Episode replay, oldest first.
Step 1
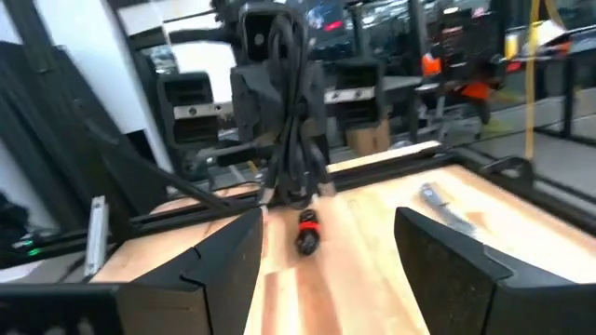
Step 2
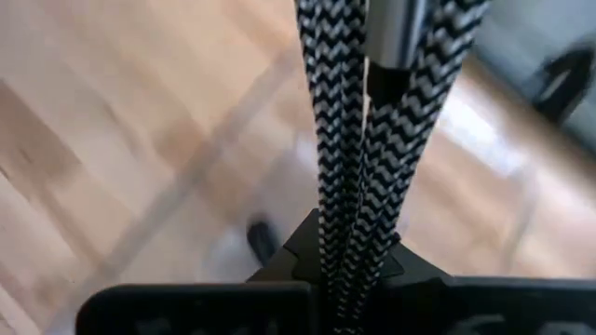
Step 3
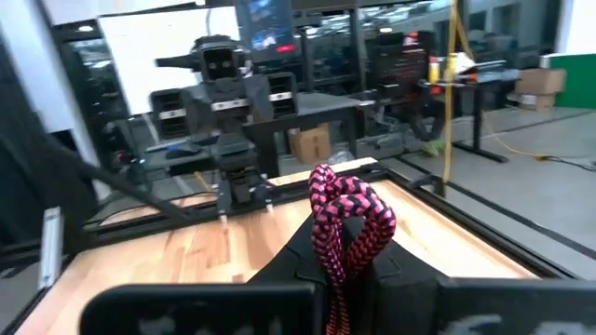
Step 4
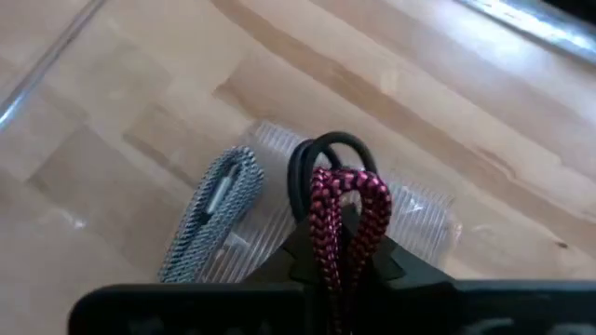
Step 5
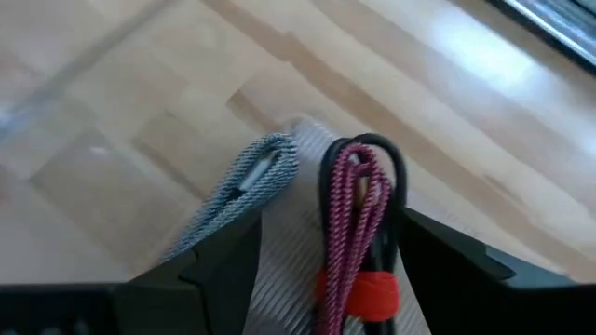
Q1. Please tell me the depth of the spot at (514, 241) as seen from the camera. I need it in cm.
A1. 16.6 cm

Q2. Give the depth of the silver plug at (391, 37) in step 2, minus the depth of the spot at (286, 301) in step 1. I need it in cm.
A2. -32.5 cm

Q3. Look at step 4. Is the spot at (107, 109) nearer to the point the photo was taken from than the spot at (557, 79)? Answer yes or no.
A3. yes

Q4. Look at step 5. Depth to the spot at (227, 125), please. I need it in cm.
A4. 16.3 cm

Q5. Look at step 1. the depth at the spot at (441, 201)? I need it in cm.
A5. 48.5 cm

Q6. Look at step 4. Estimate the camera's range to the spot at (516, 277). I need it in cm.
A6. 15.7 cm

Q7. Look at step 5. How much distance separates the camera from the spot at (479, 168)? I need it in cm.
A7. 17.5 cm

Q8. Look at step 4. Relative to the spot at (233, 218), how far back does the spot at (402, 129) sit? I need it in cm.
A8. 2.7 cm

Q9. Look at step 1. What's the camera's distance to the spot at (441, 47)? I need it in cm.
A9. 197.6 cm

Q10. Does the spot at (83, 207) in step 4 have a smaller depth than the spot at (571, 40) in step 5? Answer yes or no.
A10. yes

